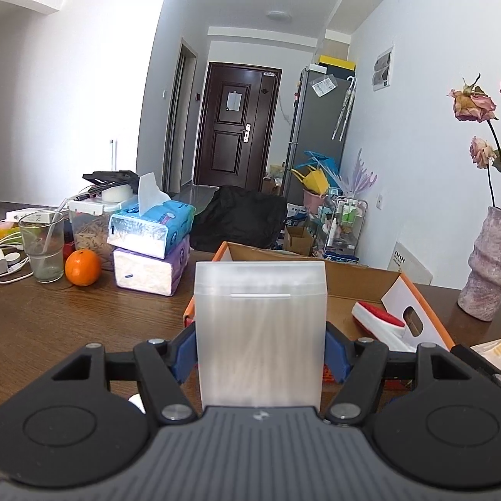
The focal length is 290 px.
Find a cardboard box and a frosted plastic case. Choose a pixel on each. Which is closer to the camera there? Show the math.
Cardboard box: at (360, 281), depth ≈ 48.9 cm
Frosted plastic case: at (260, 328), depth ≈ 11.4 cm
Compare the depths: 11.4 < 48.9
Answer: frosted plastic case
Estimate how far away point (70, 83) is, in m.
1.97
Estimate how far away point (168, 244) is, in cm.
40.4
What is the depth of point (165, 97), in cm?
268.9
